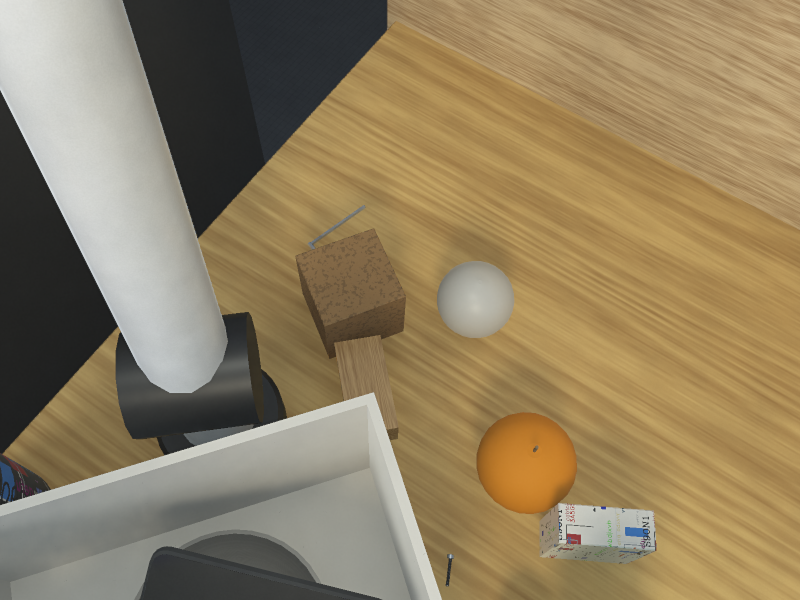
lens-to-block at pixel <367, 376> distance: 64.3 cm
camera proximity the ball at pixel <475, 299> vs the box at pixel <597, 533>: The box
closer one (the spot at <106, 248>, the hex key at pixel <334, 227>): The spot at <106, 248>
